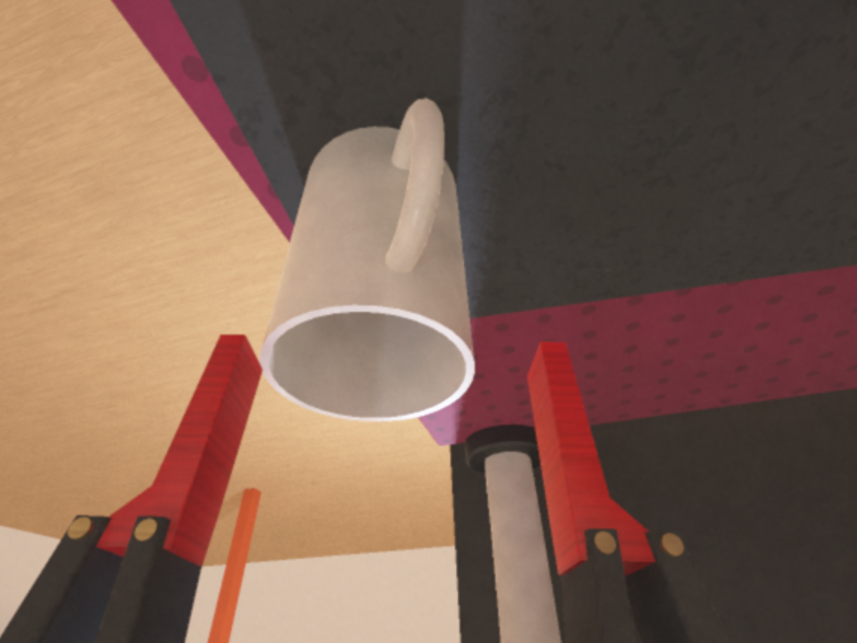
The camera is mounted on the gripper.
> Sideways distance, fingertips to the mug at pixel (363, 277) in cm? No need to be exact. Say it as you would aloud.
One centimetre left
> how much further forward from the fingertips to pixel (805, 29)
Answer in cm. No need to be exact. Say it as you would aloud.
Twelve centimetres
> Which way is pixel (805, 29), left or right of the gripper jaws?
Right
